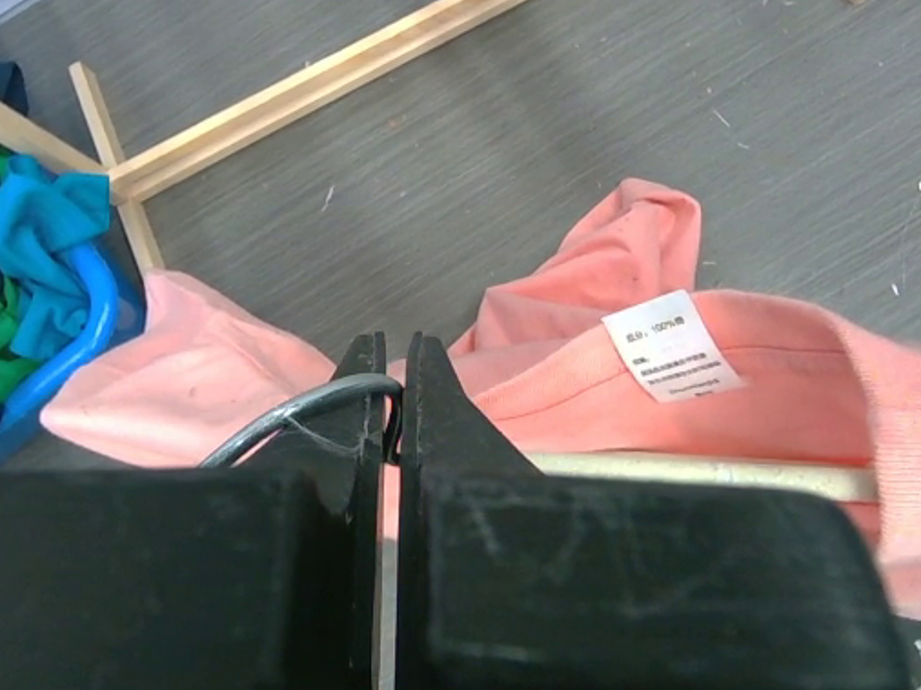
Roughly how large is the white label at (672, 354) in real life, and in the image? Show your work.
Actual size ~ 2.7 cm
Opposite edges: (641, 304), (696, 394)
Size in pixels = sqrt((696 - 641)**2 + (394 - 304)**2) = 105 px
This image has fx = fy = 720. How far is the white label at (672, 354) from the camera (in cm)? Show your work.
Distance = focal length * actual size / size in pixels = 720 * 2.7 / 105 = 18.5 cm
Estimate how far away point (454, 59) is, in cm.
59.2
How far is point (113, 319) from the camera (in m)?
0.458
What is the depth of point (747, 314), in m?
0.172
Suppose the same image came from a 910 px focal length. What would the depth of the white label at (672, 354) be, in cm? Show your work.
Distance = focal length * actual size / size in pixels = 910 * 2.7 / 105 = 23.4 cm
